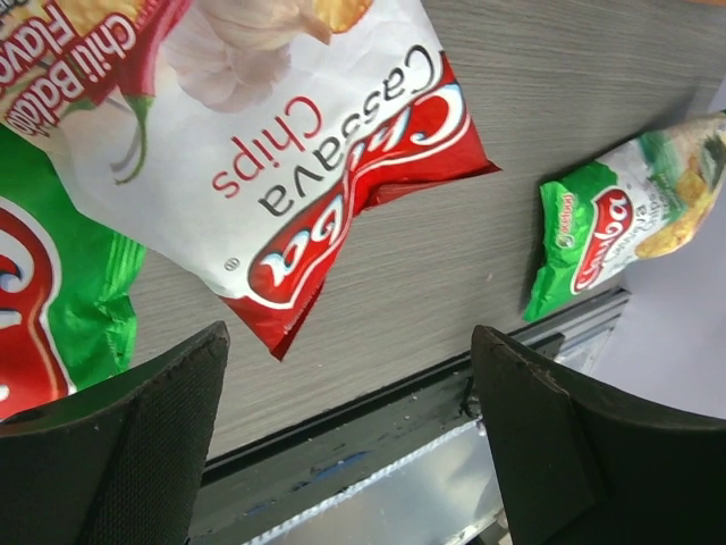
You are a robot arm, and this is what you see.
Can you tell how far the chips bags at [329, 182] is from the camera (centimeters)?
16.3 centimeters.
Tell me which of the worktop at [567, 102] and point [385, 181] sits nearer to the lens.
Point [385, 181].
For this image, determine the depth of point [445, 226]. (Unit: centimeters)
35.4 centimeters.
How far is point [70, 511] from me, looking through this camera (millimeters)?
65 millimeters.
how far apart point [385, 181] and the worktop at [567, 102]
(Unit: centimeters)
22.4 centimeters.
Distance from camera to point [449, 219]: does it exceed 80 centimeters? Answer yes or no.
No.
